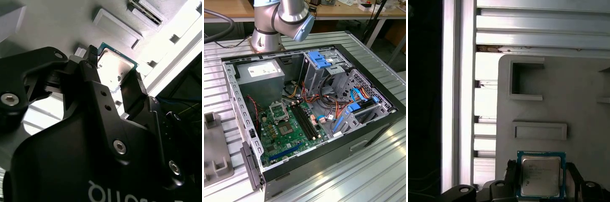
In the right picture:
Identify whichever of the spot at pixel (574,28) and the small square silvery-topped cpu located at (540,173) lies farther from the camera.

the spot at pixel (574,28)

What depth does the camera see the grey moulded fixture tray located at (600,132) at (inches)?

~8.3 in

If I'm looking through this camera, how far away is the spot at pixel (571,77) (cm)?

~21.3 cm

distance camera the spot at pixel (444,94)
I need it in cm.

~23.6 cm

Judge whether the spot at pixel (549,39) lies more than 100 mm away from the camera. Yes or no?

yes

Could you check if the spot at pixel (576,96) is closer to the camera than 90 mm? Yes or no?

no

